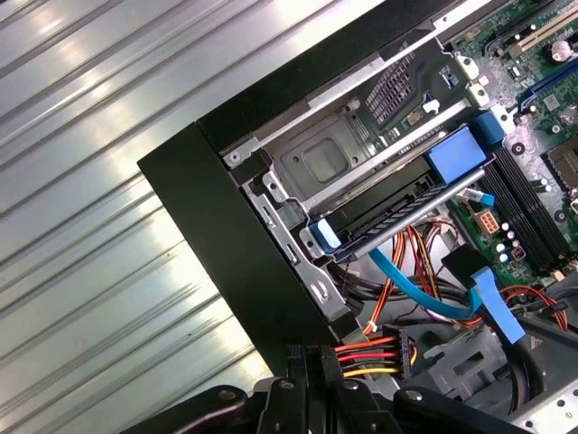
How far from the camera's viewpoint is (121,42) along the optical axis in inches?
13.68

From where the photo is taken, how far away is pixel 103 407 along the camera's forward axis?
343 millimetres

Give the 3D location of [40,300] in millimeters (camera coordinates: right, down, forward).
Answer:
(-243, 77, 345)

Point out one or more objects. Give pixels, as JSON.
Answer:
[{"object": "power wires", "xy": [365, 351]}]

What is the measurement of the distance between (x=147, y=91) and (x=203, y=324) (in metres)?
0.23

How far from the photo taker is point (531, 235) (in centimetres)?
32.4

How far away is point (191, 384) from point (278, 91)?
0.29 m

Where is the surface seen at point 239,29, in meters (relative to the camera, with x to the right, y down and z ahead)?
(-0.049, -0.189, 0.349)

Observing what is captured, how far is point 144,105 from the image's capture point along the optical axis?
349 mm

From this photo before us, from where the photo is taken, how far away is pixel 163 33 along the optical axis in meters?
0.35

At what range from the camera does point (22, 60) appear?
13.60 inches

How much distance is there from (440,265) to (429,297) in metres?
0.14

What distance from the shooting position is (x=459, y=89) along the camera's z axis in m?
0.20

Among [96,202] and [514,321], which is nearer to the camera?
[514,321]

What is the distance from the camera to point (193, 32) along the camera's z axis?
1.144ft

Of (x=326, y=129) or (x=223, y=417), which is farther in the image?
(x=326, y=129)

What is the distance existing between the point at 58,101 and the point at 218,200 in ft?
0.92
